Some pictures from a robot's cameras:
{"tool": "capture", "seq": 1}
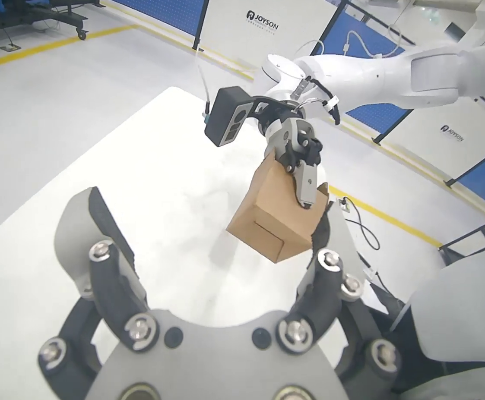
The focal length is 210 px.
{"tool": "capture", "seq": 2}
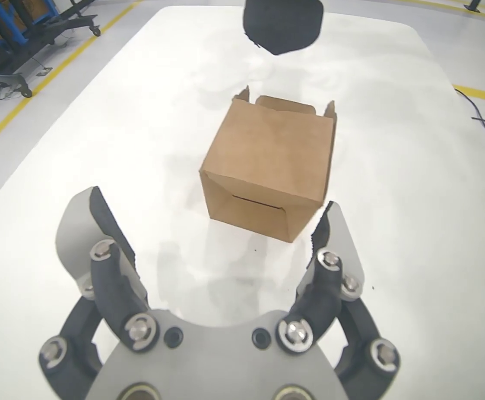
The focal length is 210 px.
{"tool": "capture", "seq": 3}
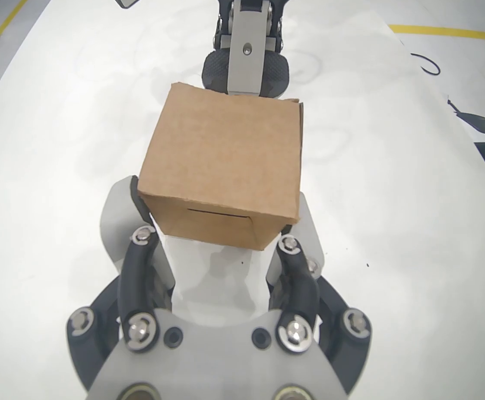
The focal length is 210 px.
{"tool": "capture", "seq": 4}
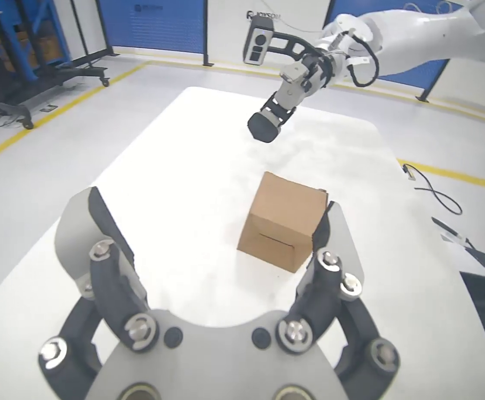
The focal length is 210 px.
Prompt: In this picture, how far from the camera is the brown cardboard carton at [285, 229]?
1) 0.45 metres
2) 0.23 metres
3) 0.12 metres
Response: 2

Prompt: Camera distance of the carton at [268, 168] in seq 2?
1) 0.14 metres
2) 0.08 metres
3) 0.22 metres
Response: 1

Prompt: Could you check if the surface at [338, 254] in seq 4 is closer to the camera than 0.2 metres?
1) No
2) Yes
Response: 2

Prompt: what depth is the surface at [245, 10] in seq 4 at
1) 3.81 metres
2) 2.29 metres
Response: 2

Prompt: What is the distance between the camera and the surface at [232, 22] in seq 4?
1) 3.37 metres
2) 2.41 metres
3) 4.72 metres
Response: 2

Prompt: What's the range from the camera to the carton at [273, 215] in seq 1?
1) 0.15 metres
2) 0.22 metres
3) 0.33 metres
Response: 2

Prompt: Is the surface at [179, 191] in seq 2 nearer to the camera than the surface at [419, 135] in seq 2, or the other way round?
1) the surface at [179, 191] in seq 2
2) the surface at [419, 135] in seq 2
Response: 1

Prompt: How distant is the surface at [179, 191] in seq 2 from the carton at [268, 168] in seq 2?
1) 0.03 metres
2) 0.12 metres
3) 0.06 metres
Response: 2

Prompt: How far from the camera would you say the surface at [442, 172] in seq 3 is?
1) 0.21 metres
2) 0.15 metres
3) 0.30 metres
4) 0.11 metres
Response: 1

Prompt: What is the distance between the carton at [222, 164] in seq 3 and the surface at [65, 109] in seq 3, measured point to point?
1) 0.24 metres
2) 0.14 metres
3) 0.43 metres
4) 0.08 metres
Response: 1

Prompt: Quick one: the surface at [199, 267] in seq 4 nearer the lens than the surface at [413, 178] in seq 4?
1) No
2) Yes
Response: 2

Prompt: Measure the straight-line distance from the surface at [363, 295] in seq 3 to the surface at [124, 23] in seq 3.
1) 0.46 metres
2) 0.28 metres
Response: 1

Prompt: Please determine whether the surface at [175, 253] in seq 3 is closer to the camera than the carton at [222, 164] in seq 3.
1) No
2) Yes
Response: 1

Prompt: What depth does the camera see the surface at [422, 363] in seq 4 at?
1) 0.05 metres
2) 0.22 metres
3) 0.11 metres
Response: 2

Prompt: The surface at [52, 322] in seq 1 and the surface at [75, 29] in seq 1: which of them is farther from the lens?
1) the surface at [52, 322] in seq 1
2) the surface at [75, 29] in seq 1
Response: 2

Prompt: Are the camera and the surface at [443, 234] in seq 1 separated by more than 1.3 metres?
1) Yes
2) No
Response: 1

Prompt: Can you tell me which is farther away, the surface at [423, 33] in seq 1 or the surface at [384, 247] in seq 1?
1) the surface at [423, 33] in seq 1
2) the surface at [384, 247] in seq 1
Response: 1

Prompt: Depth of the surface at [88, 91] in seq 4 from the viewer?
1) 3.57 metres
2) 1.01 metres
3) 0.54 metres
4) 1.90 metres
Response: 4

